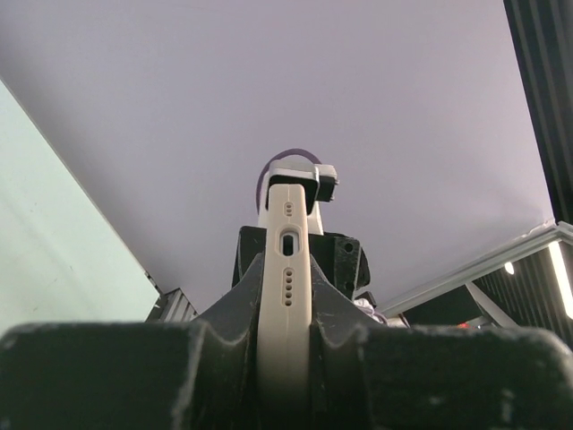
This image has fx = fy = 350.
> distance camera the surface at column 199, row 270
34.3 in
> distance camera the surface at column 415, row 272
35.8 in
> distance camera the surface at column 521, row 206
34.1 in
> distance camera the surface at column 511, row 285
182.4 in
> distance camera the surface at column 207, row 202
32.0 in
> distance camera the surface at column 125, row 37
27.3 in
